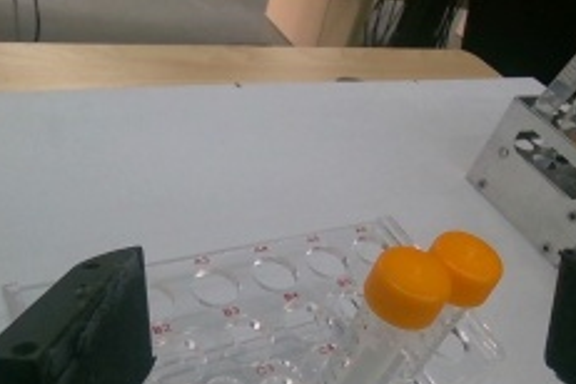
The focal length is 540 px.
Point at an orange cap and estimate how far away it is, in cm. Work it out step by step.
Location: (405, 285)
Edges: (373, 270), (442, 305)
Size in the image = sqrt((442 - 373)^2 + (305 - 270)^2) = 77 px
Real size ≈ 1.9 cm
Distance from the camera = focal length * real size / size in the image = 540 * 1.9 / 77 = 13.3 cm
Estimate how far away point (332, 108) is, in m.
0.446
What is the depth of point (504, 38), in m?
1.356
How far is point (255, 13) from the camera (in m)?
2.316
